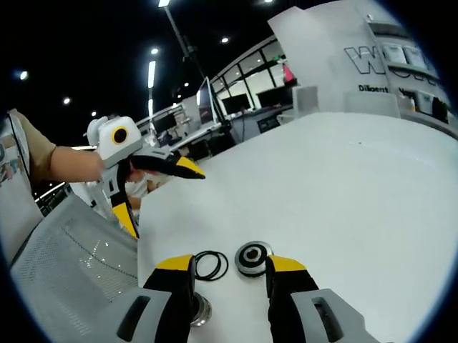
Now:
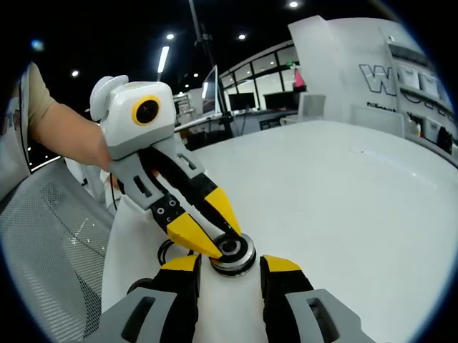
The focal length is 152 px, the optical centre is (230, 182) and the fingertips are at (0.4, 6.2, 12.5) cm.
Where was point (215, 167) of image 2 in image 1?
[221, 177]
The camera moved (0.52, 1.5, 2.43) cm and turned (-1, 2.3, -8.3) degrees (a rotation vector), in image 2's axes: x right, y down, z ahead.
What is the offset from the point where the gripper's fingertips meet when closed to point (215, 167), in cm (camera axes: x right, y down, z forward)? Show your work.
In image 1: (221, 177)
Lens distortion: small
Without the rotation = (221, 177) rotated by (1, -2.3, 8.3) degrees = (216, 173)
Parallax in y = 173 - 167 = 6 px, too small to triangulate
Depth by eye ~ 35.6 cm
Right of the camera = (x - centre x) * depth / focal length = (215 - 230) * 35.6 / 152 = -3.5 cm
Down from the camera = (y - centre y) * depth / focal length = (167 - 182) * 35.6 / 152 = -3.5 cm
From the fingertips = (right, down, depth) - fingertips = (-3.5, -3.5, 35.6) - (0.4, 6.2, 12.5) = (-3.9, -9.7, 23.1) cm
Is that point where the fingertips would close? no
